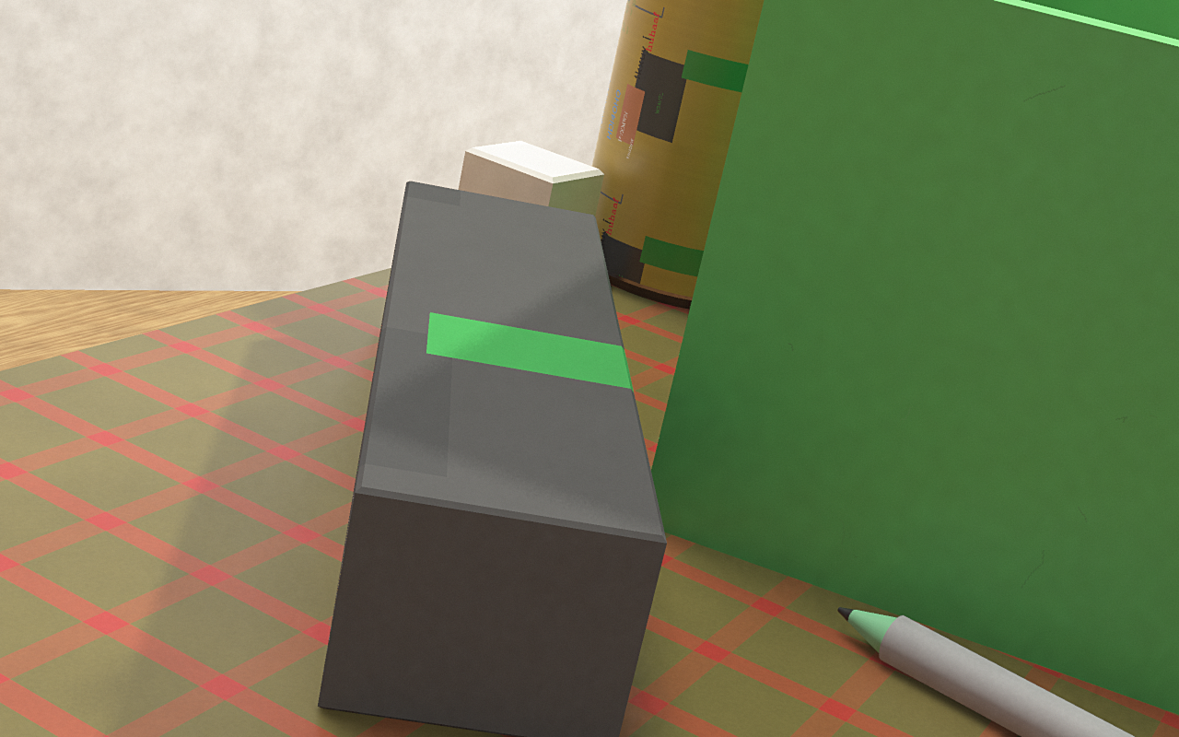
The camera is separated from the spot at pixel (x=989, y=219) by thirty-two centimetres.
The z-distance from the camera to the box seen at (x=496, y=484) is twenty-seven centimetres.
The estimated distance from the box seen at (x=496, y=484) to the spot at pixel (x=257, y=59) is two hundred sixty-seven centimetres.
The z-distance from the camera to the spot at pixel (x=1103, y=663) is thirty-three centimetres.
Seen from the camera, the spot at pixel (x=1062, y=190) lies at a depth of thirty-one centimetres.
